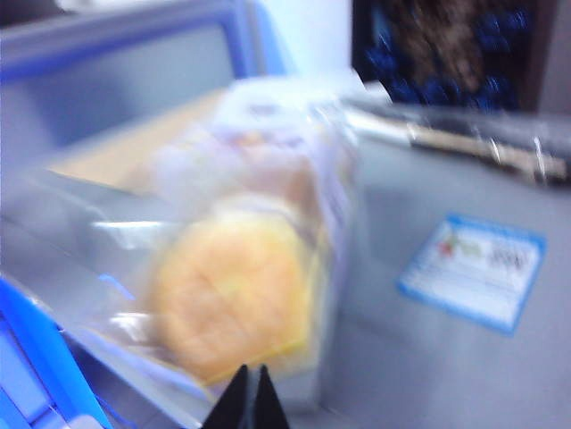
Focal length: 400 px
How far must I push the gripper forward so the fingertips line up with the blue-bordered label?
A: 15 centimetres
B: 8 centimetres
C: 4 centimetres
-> B
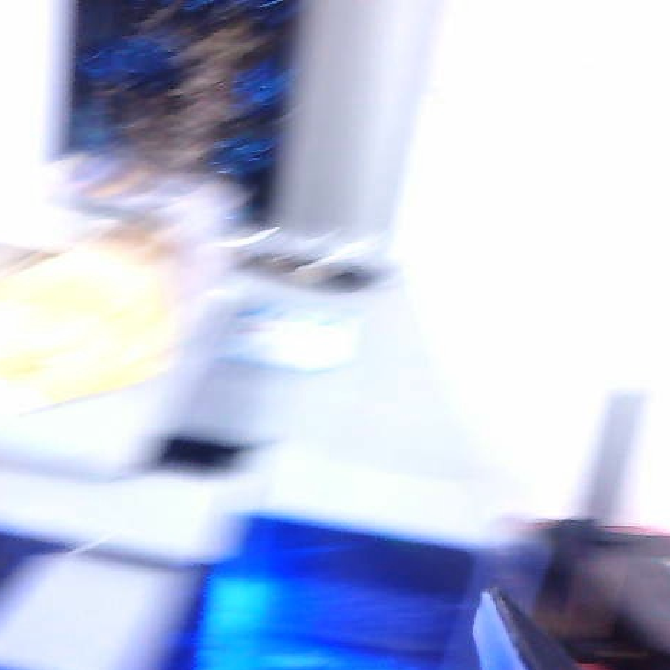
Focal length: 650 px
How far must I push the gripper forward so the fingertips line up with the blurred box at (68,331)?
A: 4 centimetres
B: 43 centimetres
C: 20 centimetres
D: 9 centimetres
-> D
